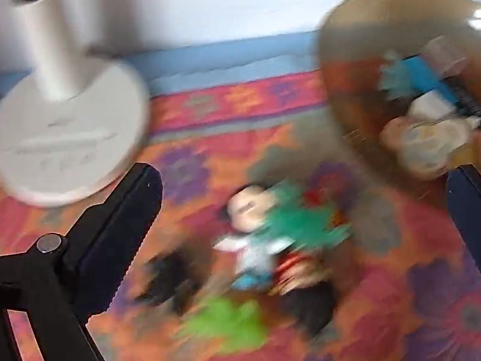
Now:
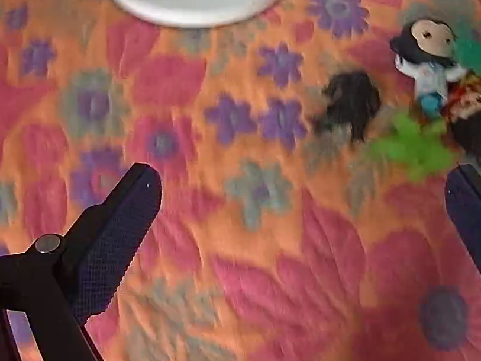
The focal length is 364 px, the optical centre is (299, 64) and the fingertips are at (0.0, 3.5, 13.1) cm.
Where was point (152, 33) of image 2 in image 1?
[23, 212]
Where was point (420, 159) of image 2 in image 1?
[232, 335]
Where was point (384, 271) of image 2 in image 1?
out of view
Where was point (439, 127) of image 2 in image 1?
[250, 308]
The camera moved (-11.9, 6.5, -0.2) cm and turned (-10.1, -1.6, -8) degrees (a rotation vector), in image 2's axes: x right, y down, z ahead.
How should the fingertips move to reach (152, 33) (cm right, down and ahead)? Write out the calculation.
Match in image 1: (23, 212)
Lens distortion: too large to triangulate
Estimated depth ≈ 22.3 cm
Right of the camera ≈ -9.6 cm
Down from the camera ≈ -2.0 cm
Offset = (right, down, depth) − fingertips = (-9.6, -2.0, 22.3) − (0.0, 3.5, 13.1) = (-9.6, -5.5, 9.2) cm
Would closing now pinch that exact spot? no
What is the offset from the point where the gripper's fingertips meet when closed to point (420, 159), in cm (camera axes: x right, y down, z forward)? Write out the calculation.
Match in image 1: (232, 335)
Lens distortion: too large to triangulate
Estimated depth ≈ 18.9 cm
Right of the camera ≈ 6.7 cm
Down from the camera ≈ 5.2 cm
Offset = (right, down, depth) − fingertips = (6.7, 5.2, 18.9) − (0.0, 3.5, 13.1) = (6.7, 1.7, 5.8) cm
Would closing now pinch that exact spot? no
